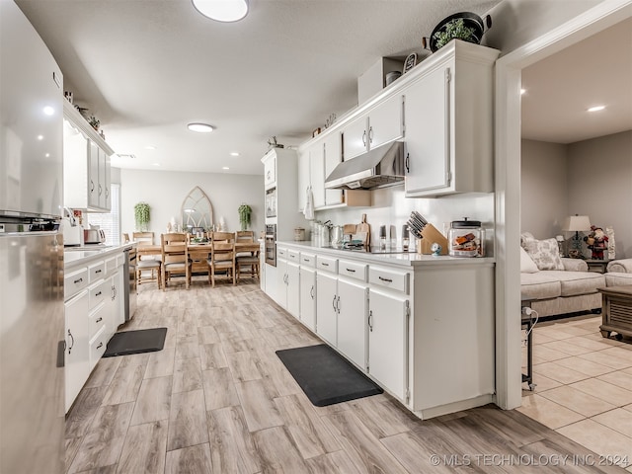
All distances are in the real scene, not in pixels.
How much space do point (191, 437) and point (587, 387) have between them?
2589 millimetres

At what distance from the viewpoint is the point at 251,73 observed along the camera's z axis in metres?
3.10

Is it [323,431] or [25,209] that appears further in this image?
[323,431]

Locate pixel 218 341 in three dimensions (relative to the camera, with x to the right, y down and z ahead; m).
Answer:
(-0.95, 1.02, 3.36)

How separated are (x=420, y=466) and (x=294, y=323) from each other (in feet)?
8.16

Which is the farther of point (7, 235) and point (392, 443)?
point (392, 443)

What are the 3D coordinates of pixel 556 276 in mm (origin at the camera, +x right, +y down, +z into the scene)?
(2896, 470, 4121)

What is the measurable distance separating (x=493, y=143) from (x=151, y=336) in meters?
3.47

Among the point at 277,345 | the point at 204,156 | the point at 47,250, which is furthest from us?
the point at 204,156

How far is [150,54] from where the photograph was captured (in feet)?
9.02

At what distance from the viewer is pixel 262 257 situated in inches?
224

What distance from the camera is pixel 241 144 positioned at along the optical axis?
18.6ft

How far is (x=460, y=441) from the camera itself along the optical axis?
176cm

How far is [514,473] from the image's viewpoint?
1.53 meters

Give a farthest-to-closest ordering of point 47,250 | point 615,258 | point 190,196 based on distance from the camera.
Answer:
point 190,196
point 615,258
point 47,250

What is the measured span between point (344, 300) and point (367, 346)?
1.40 feet

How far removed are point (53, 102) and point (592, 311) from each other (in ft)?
18.2

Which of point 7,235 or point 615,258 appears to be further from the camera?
point 615,258

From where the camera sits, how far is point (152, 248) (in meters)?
6.56

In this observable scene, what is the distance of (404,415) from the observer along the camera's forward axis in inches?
79.5

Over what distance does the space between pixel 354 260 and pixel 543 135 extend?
4726mm

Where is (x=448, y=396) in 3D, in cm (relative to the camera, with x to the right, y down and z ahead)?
(78, 94, 201)

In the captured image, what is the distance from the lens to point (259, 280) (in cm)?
702
